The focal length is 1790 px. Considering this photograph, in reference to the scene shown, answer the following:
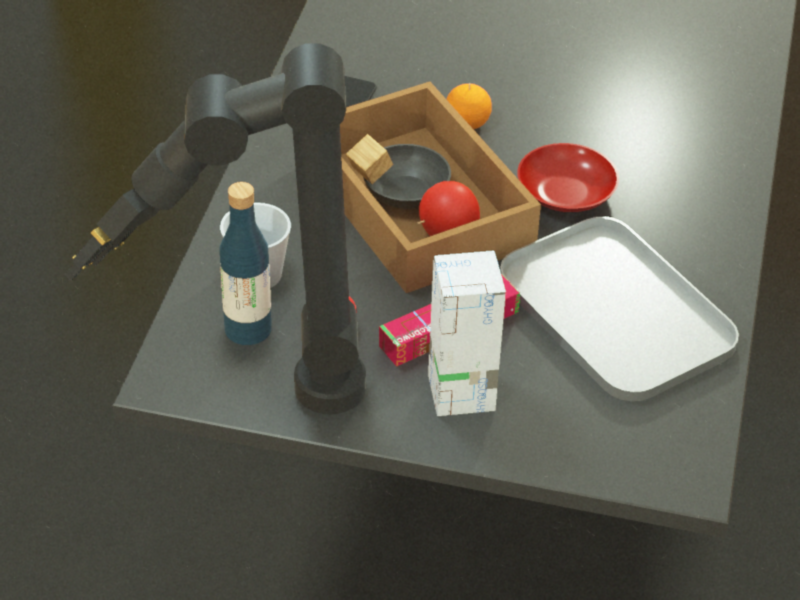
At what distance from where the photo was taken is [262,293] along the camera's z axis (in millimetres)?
2215

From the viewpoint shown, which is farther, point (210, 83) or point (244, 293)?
point (244, 293)

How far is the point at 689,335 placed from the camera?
90.17 inches

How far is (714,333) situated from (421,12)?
0.796 m

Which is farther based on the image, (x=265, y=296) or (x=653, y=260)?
(x=653, y=260)

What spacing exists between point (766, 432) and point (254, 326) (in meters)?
1.296

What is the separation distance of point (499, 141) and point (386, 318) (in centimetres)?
40.0

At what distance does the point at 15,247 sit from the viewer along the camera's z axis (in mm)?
3520

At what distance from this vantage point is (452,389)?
7.066 ft

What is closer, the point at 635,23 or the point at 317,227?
the point at 317,227

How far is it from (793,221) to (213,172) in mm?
1189

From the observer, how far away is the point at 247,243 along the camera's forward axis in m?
2.159

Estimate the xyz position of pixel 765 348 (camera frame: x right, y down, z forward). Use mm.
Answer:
(687, 91, 3363)

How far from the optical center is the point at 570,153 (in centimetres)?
252.3

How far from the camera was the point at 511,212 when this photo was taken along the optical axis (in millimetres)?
2346

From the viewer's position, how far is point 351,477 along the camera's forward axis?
122.55 inches

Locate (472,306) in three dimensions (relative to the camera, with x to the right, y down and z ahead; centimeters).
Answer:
(8.3, 0.7, 206.1)
